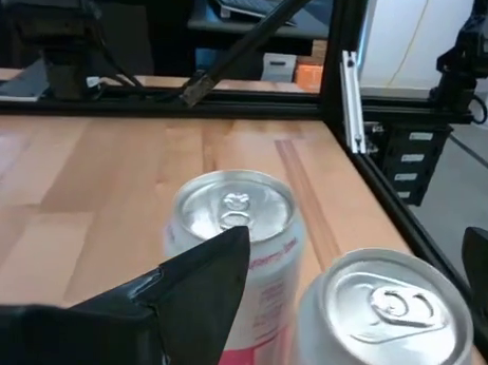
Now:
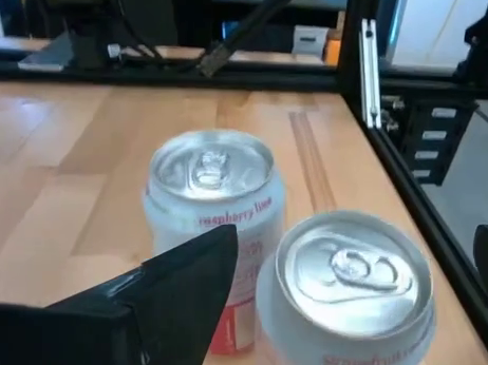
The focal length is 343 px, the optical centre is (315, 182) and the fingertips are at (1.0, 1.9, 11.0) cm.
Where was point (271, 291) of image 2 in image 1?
[312, 331]
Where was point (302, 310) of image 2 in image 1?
[352, 351]
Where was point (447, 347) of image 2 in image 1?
out of view
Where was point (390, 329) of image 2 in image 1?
out of view
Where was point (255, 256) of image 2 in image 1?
[278, 297]
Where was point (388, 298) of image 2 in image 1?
[428, 334]
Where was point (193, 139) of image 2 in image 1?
[213, 180]
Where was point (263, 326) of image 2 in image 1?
out of view
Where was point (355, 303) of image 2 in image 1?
[399, 342]
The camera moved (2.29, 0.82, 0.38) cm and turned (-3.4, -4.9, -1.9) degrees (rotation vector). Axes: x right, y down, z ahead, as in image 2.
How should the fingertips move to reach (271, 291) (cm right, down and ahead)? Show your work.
Same point in image 1: (312, 331)
Lens distortion: small
Without the rotation = (312, 331) rotated by (3.4, 4.9, 1.9) degrees = (337, 308)
Parallax in x = 337 - 271 = 66 px
Pixels from centre = 337 - 315 = 22 px
Depth = (focal length · move right - pixels from centre · move ahead) / parallax = (343 · 2.29 - 22 · 0.38) / 66 = (785.47 - 8.36) / 66 = 777.11 / 66 = 11.8 cm
Right of the camera = (x - centre x) · depth / focal length = (271 - 315) · 11.8 / 343 = -1.5 cm
Down from the camera = (y - centre y) · depth / focal length = (291 - 182) · 11.8 / 343 = 3.7 cm
From the fingertips = (right, down, depth) - fingertips = (-1.5, 3.7, 11.8) - (1.0, 1.9, 11.0) = (-2.5, 1.8, 0.8) cm
Between the fingers? no
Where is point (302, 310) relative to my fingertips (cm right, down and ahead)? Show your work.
Same point in image 1: (352, 351)
Lens distortion: small
Without the rotation = (352, 351) rotated by (3.4, 4.9, 1.9) degrees = (375, 330)
Parallax in x = 375 - 302 = 73 px
Pixels from centre = 375 - 315 = 60 px
Depth = (focal length · move right - pixels from centre · move ahead) / parallax = (343 · 2.29 - 60 · 0.38) / 73 = (785.47 - 22.8) / 73 = 762.67 / 73 = 10.4 cm
Right of the camera = (x - centre x) · depth / focal length = (302 - 315) · 10.4 / 343 = -0.4 cm
Down from the camera = (y - centre y) · depth / focal length = (310 - 182) · 10.4 / 343 = 3.9 cm
From the fingertips = (right, down, depth) - fingertips = (-0.4, 3.9, 10.4) - (1.0, 1.9, 11.0) = (-1.4, 2.0, -0.6) cm
Between the fingers? maybe
